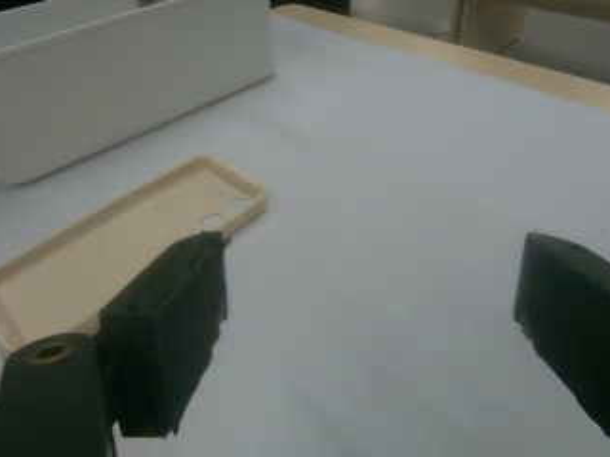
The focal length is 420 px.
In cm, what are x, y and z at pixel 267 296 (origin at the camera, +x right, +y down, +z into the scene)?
(-2.0, 3.8, 23.3)

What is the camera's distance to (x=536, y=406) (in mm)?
173

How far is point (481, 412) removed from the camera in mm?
175

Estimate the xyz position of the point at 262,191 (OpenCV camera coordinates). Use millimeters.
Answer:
(-28, -25, 284)

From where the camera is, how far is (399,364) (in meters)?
0.195

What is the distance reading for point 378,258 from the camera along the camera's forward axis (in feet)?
0.797

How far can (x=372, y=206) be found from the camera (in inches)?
10.80

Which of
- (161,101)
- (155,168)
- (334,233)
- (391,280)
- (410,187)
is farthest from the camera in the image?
(161,101)

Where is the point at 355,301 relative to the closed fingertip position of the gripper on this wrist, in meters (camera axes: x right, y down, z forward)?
(0.011, 0.033, 0.112)

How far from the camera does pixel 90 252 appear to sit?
0.887ft

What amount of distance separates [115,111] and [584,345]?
1.167ft

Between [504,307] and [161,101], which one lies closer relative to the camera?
[504,307]

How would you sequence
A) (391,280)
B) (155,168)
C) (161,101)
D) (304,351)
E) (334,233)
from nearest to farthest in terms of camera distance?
1. (304,351)
2. (391,280)
3. (334,233)
4. (155,168)
5. (161,101)

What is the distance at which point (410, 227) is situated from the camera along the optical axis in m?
0.257

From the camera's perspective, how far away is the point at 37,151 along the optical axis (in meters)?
0.322

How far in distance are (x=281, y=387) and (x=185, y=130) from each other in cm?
25.3

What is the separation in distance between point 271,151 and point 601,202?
23.6 cm

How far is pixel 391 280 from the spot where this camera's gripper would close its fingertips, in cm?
12.5

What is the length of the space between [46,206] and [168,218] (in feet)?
0.324

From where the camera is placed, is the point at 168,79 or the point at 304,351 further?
the point at 168,79

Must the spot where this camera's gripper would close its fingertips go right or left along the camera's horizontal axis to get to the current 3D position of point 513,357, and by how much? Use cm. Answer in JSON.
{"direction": "right", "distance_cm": 8.3}

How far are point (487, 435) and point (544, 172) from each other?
0.633ft

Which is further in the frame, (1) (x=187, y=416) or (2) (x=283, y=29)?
(2) (x=283, y=29)

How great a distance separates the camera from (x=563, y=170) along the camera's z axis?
28.1 centimetres

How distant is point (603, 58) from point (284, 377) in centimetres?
234.4

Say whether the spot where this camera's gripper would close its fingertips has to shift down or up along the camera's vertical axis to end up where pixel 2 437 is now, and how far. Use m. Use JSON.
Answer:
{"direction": "down", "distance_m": 0.017}

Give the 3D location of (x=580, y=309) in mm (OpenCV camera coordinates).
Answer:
(51, 15, 73)
